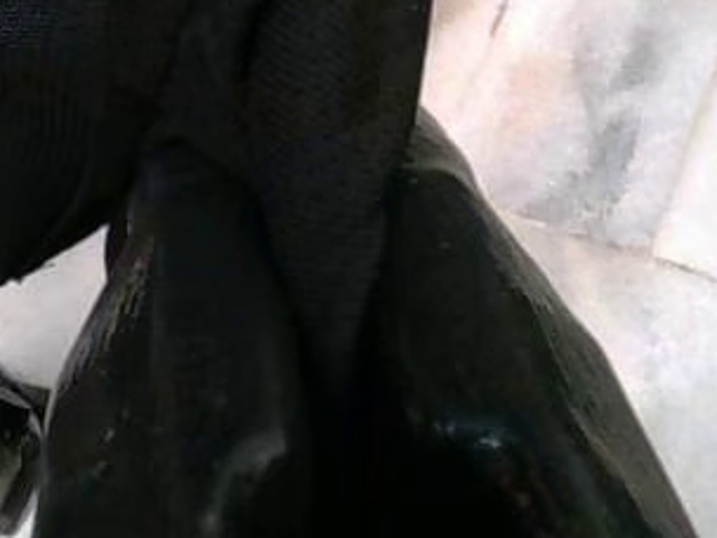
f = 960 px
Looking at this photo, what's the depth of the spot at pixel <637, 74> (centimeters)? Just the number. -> 91.1
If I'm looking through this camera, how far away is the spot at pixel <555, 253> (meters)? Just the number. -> 0.863
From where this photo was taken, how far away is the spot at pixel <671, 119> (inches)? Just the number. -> 35.6
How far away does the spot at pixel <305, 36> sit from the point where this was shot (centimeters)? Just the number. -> 6.2
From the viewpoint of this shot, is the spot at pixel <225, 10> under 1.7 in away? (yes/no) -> No
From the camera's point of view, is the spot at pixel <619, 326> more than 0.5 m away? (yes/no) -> Yes
